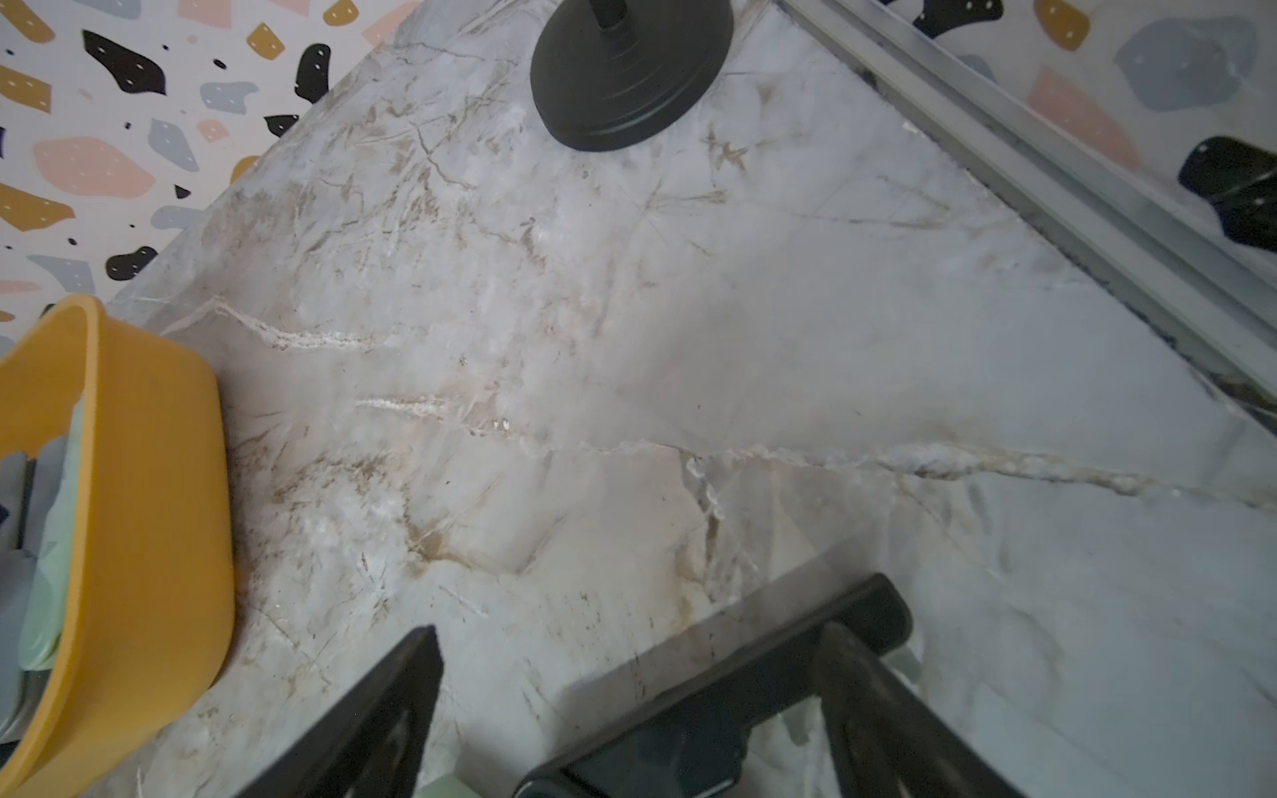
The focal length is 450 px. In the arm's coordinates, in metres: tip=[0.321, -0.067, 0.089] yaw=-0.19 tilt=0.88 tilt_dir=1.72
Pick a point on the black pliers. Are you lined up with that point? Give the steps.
Black pliers: pixel (725, 678)
Going straight down, the gripper lands at: (708, 619)
Error right in the image ≈ 0.009 m
Error up in the image ≈ -0.014 m
Image right, in the arm's axes = (cos(yaw), sin(yaw)) = (cos(-0.19), sin(-0.19)) = (0.982, -0.189)
Image up, in the arm's axes = (-sin(yaw), cos(yaw)) = (0.189, 0.982)
Move = error right × image right + error up × image up = 0.009 × (0.982, -0.189) + (-0.014) × (0.189, 0.982) = (0.006, -0.015) m
Target = tip + move = (0.321, -0.067) + (0.006, -0.015) = (0.327, -0.082) m
Distance to move = √(0.006² + (-0.015)²) = 0.016 m
Lined up (within 0.02 m)? 0.016 < 0.02, so yes
